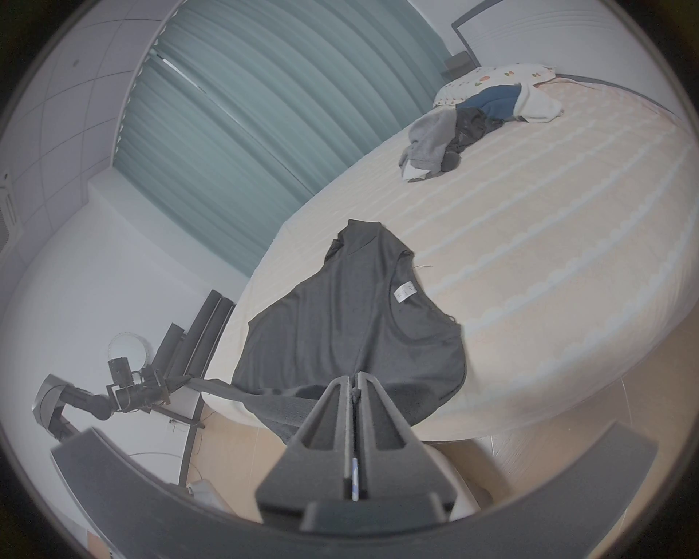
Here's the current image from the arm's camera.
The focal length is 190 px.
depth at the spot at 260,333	56.1 centimeters
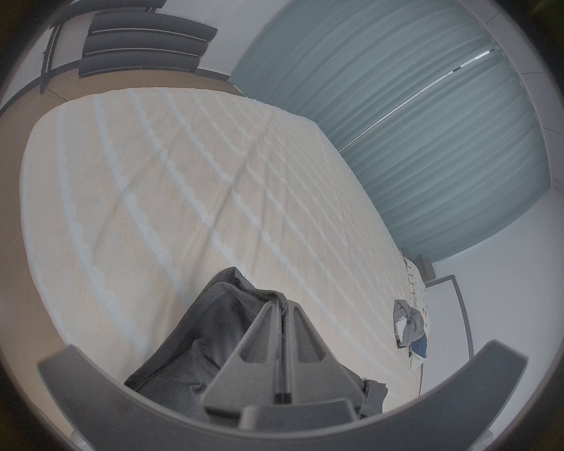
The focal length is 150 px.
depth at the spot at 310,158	57.7 centimeters
